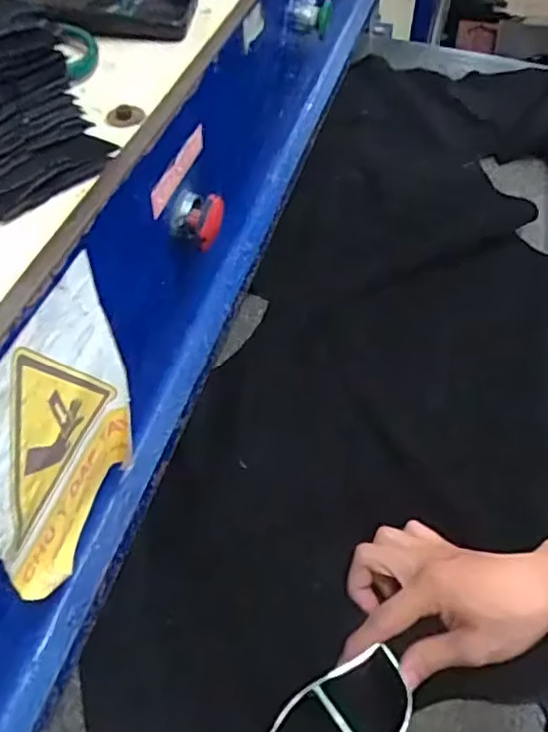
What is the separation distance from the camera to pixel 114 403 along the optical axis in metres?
0.386

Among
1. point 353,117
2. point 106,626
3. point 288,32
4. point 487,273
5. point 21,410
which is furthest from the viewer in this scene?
point 353,117

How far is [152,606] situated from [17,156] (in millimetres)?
331

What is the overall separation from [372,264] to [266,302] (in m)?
0.140

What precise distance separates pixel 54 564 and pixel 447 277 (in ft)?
1.684

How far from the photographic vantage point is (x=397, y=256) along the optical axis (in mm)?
715

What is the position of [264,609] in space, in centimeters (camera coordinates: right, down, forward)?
(-0.8, 18.3, 48.8)

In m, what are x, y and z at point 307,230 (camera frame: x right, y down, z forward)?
(0.039, -0.155, 0.708)

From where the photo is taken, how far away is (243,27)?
440 mm

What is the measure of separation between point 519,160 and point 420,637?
2.096 feet

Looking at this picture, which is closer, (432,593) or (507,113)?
(432,593)

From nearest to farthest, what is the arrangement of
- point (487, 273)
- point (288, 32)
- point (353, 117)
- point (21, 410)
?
point (21, 410)
point (288, 32)
point (487, 273)
point (353, 117)

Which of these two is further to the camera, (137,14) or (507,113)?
(507,113)

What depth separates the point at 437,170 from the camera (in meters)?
0.805

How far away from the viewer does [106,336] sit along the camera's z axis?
0.352 meters

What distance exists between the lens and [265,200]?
60.9 centimetres

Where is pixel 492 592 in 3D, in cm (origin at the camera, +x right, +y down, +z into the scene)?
(14.5, 15.0, 43.3)

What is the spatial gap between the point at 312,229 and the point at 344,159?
142 mm

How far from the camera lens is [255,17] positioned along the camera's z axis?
1.482 feet

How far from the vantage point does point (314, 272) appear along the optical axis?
692 mm

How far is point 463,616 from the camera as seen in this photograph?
0.436 metres

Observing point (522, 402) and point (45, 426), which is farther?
point (522, 402)

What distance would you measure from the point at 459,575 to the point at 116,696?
9.78 inches
